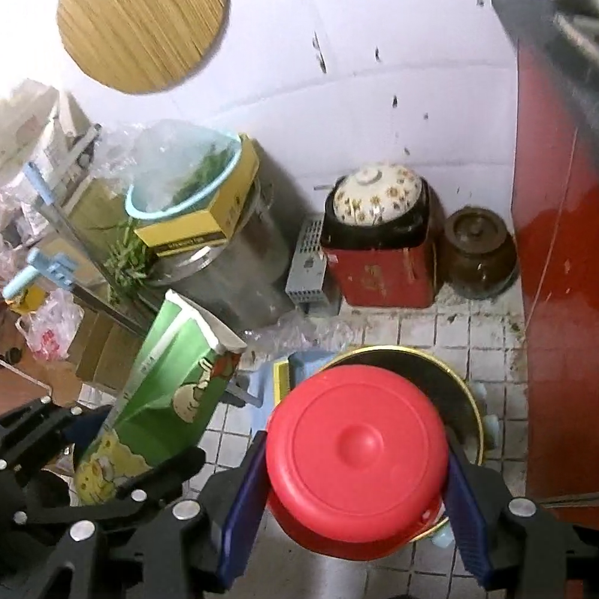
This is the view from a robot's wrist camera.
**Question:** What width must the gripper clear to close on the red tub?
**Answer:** around 50 mm

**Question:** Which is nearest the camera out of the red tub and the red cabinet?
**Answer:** the red tub

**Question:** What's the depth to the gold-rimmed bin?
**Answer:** around 422 mm

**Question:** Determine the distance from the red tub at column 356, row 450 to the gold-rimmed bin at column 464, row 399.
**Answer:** around 354 mm

